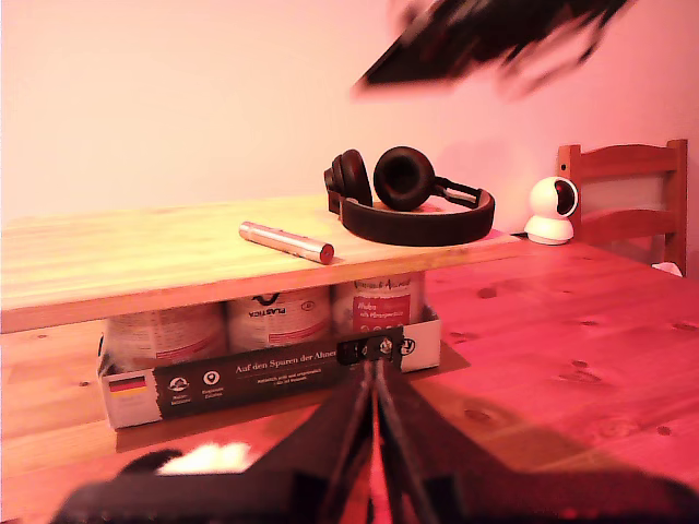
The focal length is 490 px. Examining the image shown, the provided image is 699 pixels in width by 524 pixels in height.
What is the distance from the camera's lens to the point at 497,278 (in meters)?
0.763

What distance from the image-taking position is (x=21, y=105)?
0.601m

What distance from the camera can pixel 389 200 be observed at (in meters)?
0.554

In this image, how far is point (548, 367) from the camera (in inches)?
20.31

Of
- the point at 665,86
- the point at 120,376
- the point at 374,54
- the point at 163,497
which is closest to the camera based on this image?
the point at 163,497

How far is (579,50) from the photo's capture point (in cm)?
93.5

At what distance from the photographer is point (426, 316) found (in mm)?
508

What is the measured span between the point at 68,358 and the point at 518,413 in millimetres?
469

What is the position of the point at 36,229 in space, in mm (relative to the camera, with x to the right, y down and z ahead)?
(-322, -42, 492)

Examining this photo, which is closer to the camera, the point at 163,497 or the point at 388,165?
the point at 163,497

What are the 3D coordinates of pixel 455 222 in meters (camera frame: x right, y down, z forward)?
(0.084, -0.045, 0.441)

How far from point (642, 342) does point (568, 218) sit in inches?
17.27

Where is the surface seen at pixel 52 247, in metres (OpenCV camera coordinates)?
(-0.273, -0.022, 0.440)

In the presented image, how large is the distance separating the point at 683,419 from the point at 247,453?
1.230 ft

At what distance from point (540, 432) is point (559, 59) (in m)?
0.765

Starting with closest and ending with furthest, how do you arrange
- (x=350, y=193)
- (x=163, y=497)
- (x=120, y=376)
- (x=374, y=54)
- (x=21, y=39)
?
(x=163, y=497) < (x=120, y=376) < (x=350, y=193) < (x=21, y=39) < (x=374, y=54)

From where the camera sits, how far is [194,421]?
434 millimetres

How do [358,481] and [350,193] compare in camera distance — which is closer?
[358,481]

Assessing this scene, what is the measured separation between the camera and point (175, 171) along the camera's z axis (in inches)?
27.48

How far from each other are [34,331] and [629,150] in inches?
43.91

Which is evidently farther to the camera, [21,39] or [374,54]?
[374,54]

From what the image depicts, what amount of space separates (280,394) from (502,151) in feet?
2.228

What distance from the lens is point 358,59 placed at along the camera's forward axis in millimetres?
760
